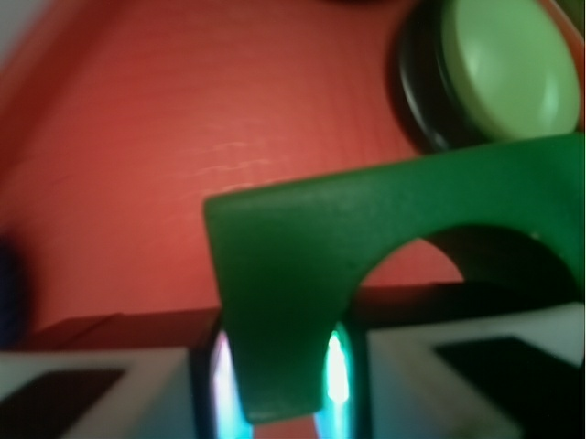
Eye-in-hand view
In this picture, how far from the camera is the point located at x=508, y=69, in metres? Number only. 0.099
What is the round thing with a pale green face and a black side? It's a disc-like object with a pale green face and a black rim, but I can't tell exactly what it is.
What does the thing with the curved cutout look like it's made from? It looks like painted wood, though it could be a matte plastic.
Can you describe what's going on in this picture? A dark green arch-shaped block is seen up close, with one end between the gripper's jaws at the bottom of the view. Behind it is a blurry red surface, with a round pale green and black object near the top right and something dark at the left edge.
